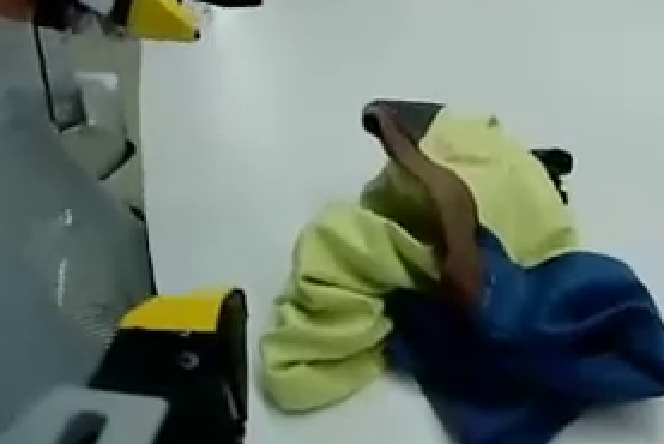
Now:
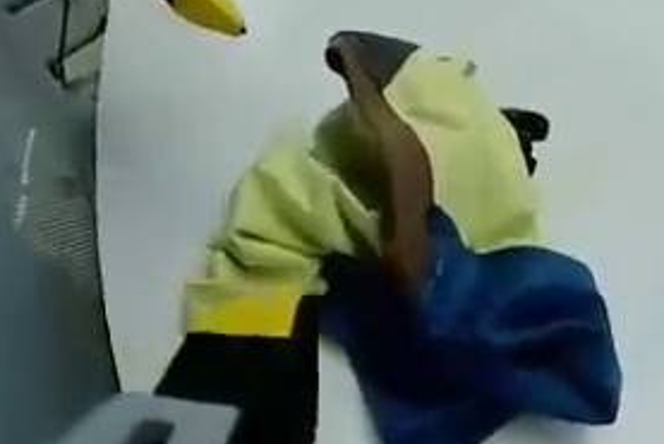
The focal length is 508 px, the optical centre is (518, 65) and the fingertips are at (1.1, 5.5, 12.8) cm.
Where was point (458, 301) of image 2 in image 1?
[514, 305]
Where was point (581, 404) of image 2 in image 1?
[644, 379]
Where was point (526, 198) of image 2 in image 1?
[563, 219]
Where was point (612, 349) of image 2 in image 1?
[663, 327]
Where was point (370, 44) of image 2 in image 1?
[400, 109]
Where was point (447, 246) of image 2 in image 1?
[497, 260]
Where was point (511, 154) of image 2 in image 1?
[544, 186]
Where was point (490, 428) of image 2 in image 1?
[563, 422]
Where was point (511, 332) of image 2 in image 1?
[570, 322]
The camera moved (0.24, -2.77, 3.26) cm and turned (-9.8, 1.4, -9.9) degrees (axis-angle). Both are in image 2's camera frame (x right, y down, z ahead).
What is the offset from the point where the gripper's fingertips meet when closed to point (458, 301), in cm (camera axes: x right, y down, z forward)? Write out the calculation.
Match in image 1: (514, 305)
Lens distortion: noticeable, but triangulation still works here
Corrected for the turn = (514, 305) rotated by (9.8, -1.4, 9.9) degrees = (471, 201)
Parallax in y = 201 - 301 = -100 px
Pixels from centre = 201 - 65 = 136 px
Depth = (focal length * move down - pixels from centre * move ahead) / parallax = (508 * (-2.77) - 136 * 3.26) / (-100) = (-1407.16 - 443.36) / (-100) = -1850.52 / (-100) = 18.5 cm
Right of the camera ~ -2.4 cm
Down from the camera ~ 9.3 cm
Offset = (right, down, depth) - fingertips = (-2.4, 9.3, 18.5) - (1.1, 5.5, 12.8) = (-3.5, 3.8, 5.7) cm
Between the fingers? no
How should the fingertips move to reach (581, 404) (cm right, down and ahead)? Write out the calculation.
Match in image 1: (644, 379)
Lens distortion: noticeable, but triangulation still works here
Corrected for the turn = (644, 379) rotated by (9.8, -1.4, 9.9) degrees = (577, 283)
Parallax in y = 283 - 404 = -121 px
Pixels from centre = 283 - 65 = 218 px
Depth = (focal length * move down - pixels from centre * move ahead) / parallax = (508 * (-2.77) - 218 * 3.26) / (-121) = (-1407.16 - 710.68) / (-121) = -2117.84 / (-121) = 17.5 cm
Right of the camera ~ 2.6 cm
Down from the camera ~ 14.0 cm
Offset = (right, down, depth) - fingertips = (2.6, 14.0, 17.5) - (1.1, 5.5, 12.8) = (1.5, 8.5, 4.7) cm
Between the fingers? no
